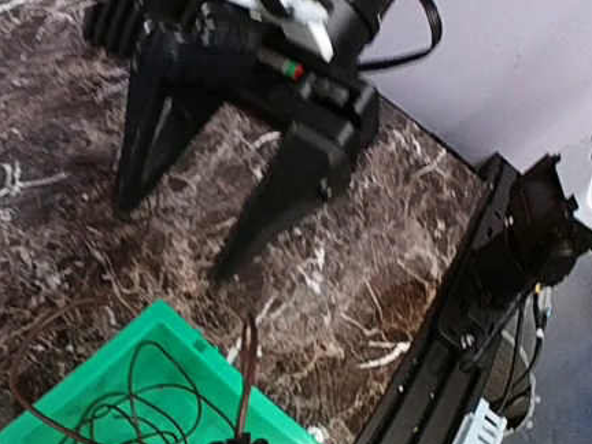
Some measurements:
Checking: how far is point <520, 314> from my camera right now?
roughly 453 mm

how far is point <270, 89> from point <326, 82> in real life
roughly 23 mm

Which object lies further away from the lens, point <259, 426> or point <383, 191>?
point <383, 191>

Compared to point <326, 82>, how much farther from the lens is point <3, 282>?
roughly 114 mm

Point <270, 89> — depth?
roughly 178 mm

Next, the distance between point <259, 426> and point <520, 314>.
roughly 328 mm

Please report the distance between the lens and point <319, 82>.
roughly 181 mm

